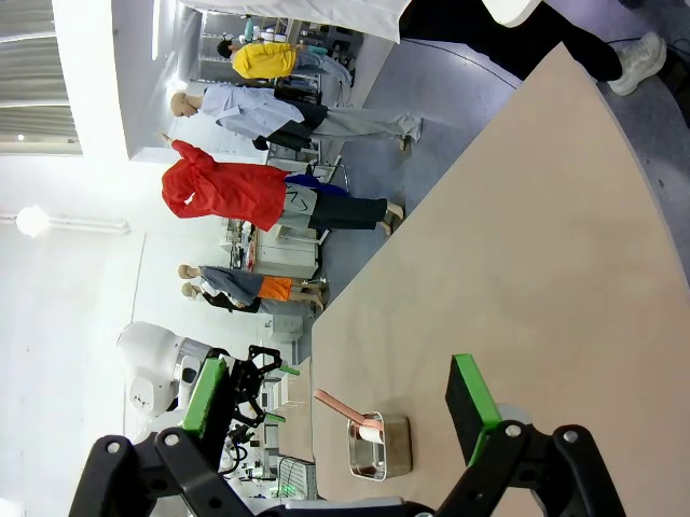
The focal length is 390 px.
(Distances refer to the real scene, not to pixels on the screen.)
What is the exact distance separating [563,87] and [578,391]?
1.125ft

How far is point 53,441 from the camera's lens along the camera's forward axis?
3.52 m

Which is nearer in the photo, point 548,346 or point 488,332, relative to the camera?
point 548,346

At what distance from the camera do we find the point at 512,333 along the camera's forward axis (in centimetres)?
44.3

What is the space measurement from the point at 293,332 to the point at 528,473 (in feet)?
18.00

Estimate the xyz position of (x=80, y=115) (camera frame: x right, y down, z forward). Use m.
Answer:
(-2.540, -1.410, 2.920)

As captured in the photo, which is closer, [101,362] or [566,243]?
[566,243]

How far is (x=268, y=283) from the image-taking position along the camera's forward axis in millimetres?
4635

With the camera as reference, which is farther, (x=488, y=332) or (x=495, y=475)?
(x=488, y=332)

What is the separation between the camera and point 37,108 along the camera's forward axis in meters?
2.98

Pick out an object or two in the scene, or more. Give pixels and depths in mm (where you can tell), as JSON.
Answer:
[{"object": "table", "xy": [518, 268], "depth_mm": 449}, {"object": "pan", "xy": [378, 445]}]

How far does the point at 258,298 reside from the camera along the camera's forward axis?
493.9 centimetres

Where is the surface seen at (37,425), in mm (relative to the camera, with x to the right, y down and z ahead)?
(-3883, 2034, 3472)

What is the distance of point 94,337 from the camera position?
4186 mm

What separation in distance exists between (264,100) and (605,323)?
7.396 ft

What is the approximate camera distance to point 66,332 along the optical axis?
4.03 meters

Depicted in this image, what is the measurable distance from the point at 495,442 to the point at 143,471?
3.63 inches

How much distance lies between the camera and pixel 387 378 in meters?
0.75
